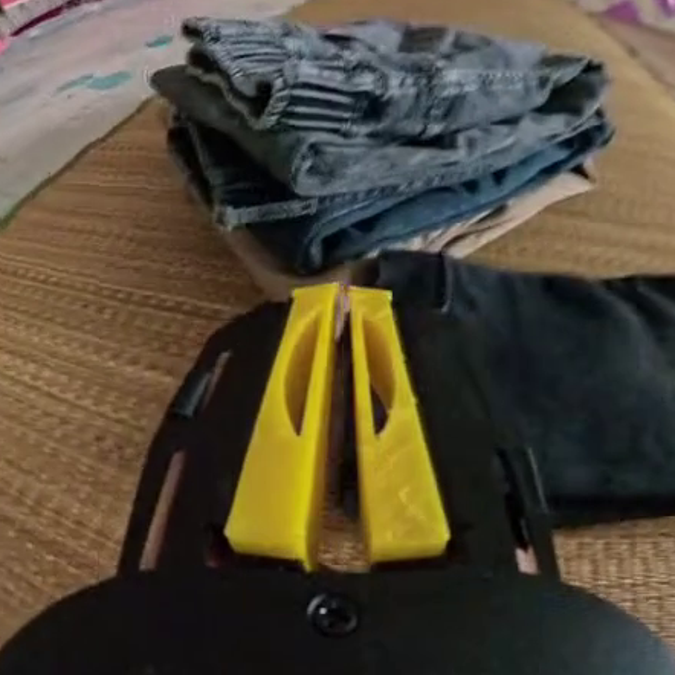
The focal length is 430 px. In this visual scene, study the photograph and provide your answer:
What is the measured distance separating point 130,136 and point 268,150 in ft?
1.666

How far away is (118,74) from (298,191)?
0.971 metres

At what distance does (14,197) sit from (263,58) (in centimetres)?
49.3

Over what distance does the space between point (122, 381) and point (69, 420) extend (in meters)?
0.057

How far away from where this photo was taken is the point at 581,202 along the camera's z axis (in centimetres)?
47.0

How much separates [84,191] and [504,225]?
560 mm

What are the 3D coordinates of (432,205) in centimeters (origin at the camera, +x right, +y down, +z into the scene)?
(8.8, -12.0, 37.5)

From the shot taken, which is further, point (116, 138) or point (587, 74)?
point (116, 138)

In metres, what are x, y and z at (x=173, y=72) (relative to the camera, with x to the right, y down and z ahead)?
(-0.184, -0.285, 0.394)

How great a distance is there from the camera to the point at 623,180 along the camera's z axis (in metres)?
0.504

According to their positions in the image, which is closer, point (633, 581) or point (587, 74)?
point (633, 581)

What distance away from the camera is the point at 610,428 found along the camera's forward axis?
296mm

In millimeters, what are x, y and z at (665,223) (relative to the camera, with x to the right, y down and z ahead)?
(424, -135, 445)

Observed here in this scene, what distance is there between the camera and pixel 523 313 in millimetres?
361

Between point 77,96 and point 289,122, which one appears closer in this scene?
point 289,122

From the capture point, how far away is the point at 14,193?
1.795 feet

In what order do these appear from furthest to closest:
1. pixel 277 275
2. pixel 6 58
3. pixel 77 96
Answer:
pixel 6 58
pixel 77 96
pixel 277 275

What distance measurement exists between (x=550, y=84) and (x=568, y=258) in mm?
195

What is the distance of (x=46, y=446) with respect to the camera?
30.2cm

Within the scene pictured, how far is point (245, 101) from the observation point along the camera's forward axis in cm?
28.8

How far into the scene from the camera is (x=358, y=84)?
0.269 m

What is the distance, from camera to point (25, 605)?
221mm

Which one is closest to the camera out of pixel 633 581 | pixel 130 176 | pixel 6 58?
pixel 633 581
